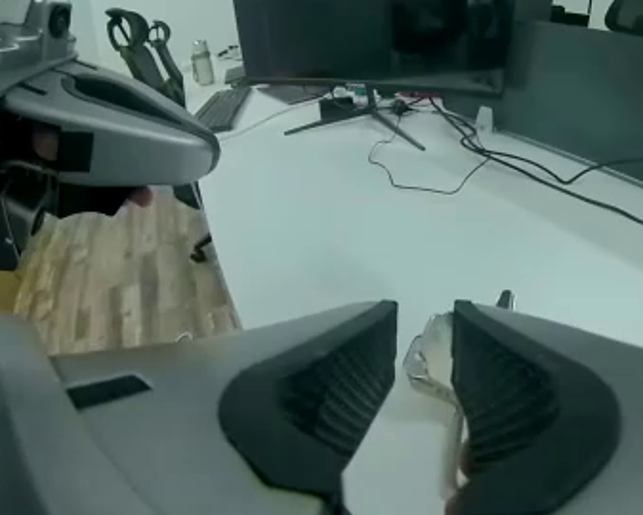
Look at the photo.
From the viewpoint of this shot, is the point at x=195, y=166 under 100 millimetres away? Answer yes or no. No
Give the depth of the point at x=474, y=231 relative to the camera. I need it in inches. 13.3 inches or so.
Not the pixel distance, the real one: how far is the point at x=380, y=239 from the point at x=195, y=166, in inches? My estimate is 10.3 inches.
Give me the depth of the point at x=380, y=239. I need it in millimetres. Somewhere near 367 millimetres.
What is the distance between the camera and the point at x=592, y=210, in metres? 0.296 metres or so.
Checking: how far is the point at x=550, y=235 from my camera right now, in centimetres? Depth: 29.6 centimetres.
